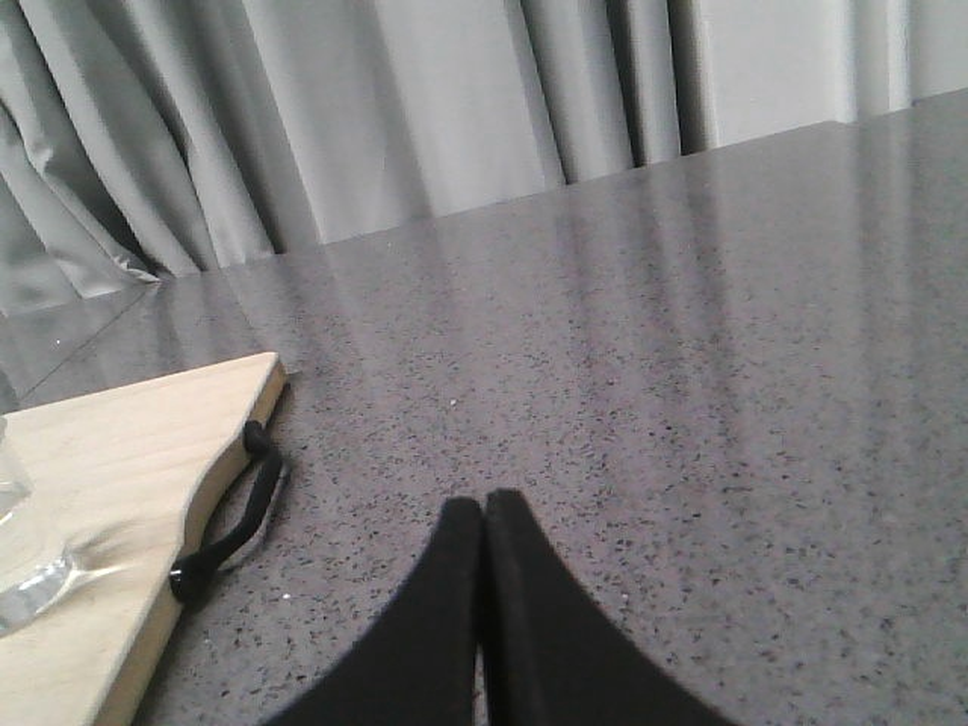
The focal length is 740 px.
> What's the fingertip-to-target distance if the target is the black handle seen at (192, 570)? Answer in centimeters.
18.5
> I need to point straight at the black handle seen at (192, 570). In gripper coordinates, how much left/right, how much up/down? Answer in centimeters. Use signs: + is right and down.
[-10.3, 9.5]
